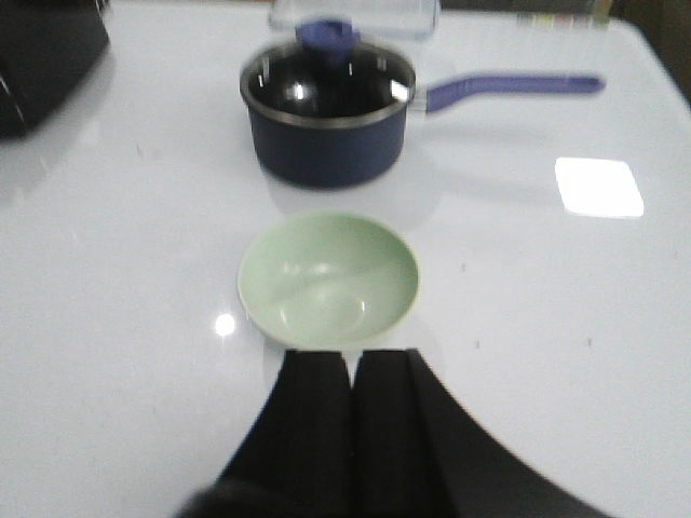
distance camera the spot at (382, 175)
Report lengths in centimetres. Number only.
55.6
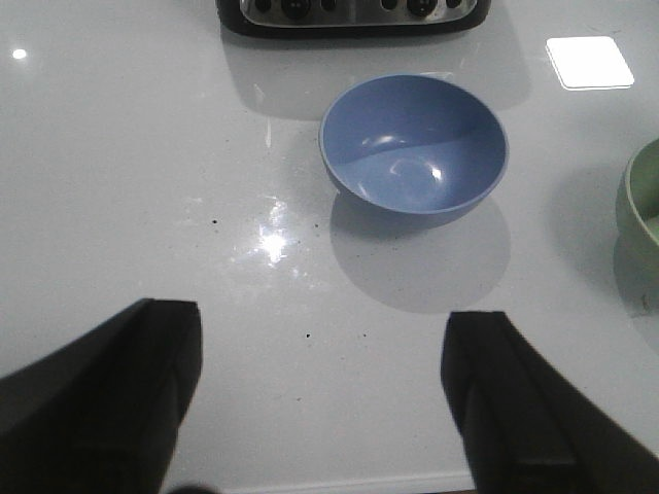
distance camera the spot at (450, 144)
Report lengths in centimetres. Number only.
41.3
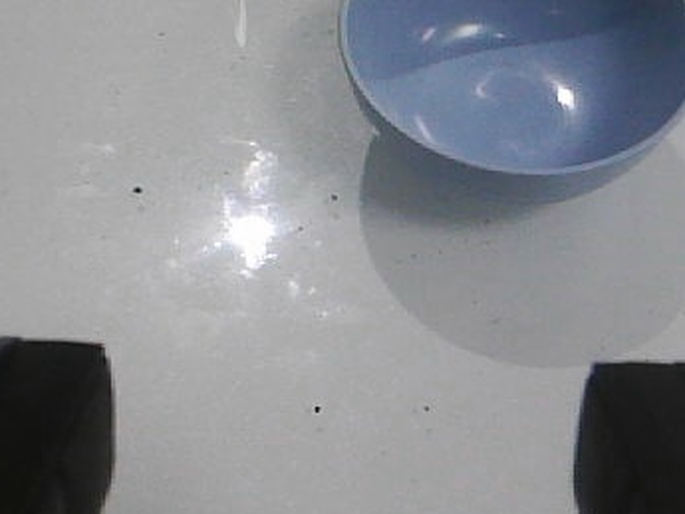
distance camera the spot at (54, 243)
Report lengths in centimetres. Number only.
37.9
